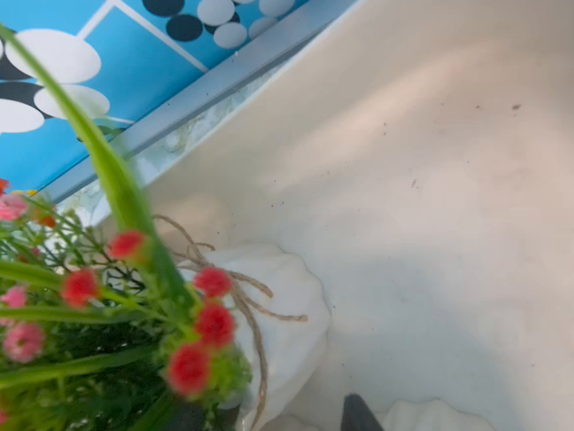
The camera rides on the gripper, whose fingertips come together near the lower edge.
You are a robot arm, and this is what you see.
I need to line up with the box seen at (485, 196). How far sideways?
a. right: 102 mm
b. left: 102 mm
a. right: 102 mm

What's the approach distance from the fingertips to the box seen at (485, 196)?
a. 47 mm
b. 80 mm
c. 138 mm
b. 80 mm

To aim at the box seen at (485, 196), must I shift up or down in what my camera sees?
a. up
b. down
a. up

